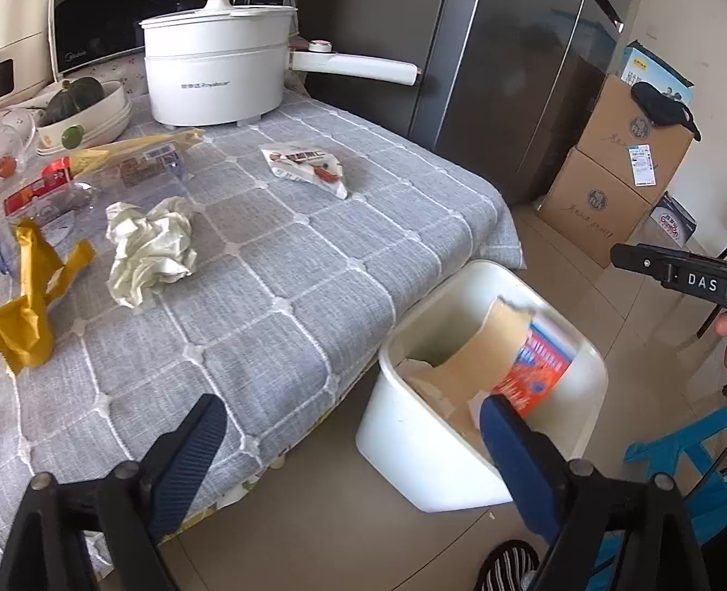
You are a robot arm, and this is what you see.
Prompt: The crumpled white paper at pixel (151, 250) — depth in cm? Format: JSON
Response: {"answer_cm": 20.1}

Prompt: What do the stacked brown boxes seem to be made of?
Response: Cardboard

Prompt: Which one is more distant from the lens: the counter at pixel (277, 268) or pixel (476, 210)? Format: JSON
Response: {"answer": "pixel (476, 210)"}

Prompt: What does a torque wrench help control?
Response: How tightly a fastener is turned

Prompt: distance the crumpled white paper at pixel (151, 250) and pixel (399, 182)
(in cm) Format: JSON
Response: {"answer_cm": 26.8}

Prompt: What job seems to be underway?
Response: Clearing trash into a bin

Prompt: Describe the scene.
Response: A table with a grey checked cloth holds crumpled paper, wrappers, clear plastic packaging and a white electric pot. A white bin with some packaging in it stands on the tiled floor beside the table. Brown boxes are stacked against the wall in the background, and two dark gripper fingers show at the bottom.

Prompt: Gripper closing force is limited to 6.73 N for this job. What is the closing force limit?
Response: 6.73 N

